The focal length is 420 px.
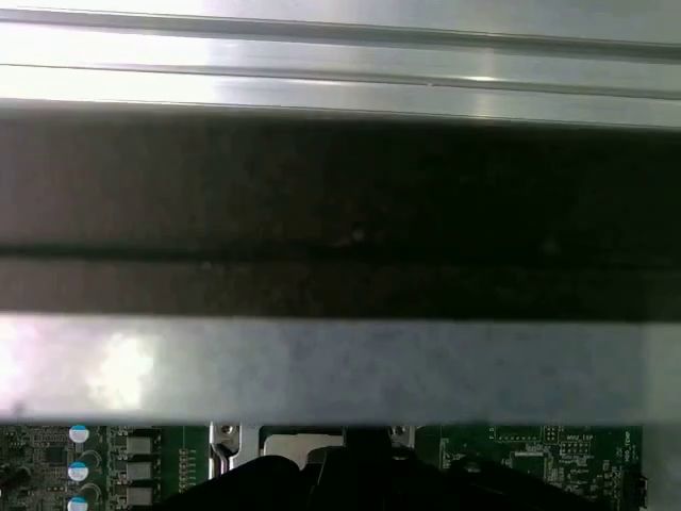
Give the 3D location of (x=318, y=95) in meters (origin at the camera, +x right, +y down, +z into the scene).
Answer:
(-0.009, -0.077, 0.196)

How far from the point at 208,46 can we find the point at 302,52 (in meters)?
0.043

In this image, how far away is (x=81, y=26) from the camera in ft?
0.621

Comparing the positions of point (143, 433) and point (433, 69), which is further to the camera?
point (433, 69)

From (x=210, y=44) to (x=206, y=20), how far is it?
10 mm

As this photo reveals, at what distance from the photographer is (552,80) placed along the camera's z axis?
200 mm

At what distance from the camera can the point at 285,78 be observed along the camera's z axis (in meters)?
0.195

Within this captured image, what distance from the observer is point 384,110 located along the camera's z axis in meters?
0.198

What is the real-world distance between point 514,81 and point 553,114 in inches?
0.99

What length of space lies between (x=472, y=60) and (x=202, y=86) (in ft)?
0.416

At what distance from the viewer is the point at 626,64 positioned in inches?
7.91

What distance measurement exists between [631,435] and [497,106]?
0.159 meters

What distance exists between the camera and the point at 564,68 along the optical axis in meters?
0.200

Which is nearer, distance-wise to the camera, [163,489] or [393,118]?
[163,489]

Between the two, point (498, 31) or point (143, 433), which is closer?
point (143, 433)

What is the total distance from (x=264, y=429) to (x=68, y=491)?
85mm

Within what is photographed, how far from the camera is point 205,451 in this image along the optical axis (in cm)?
17.2

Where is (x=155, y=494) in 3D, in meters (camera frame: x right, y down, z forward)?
(-0.074, 0.095, 0.170)

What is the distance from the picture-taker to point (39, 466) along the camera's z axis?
0.170 metres

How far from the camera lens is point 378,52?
0.641 feet

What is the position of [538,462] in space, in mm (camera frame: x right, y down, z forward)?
(86, 87, 180)
